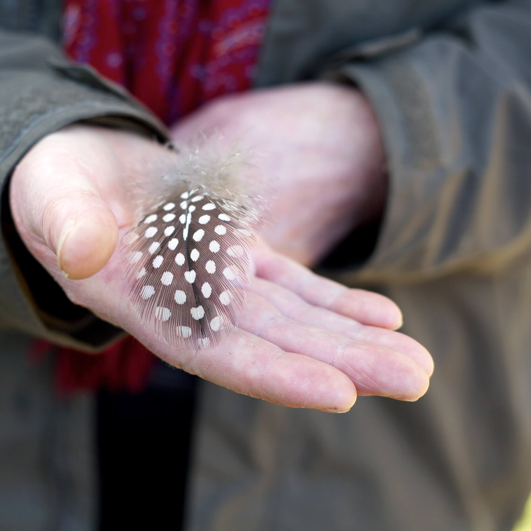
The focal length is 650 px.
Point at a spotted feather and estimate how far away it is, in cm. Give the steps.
Pixel: (191, 266)
Edges: (177, 344), (204, 188)
Size in the image = sqrt((204 - 177)^2 + (344 - 188)^2) = 158 px
Physical size: about 6.3 cm
Distance = focal length * physical size / size in the image = 650 * 6.3 / 158 = 25.9 cm
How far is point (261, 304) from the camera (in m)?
0.259
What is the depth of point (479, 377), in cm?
38.0
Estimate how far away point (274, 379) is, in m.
0.224
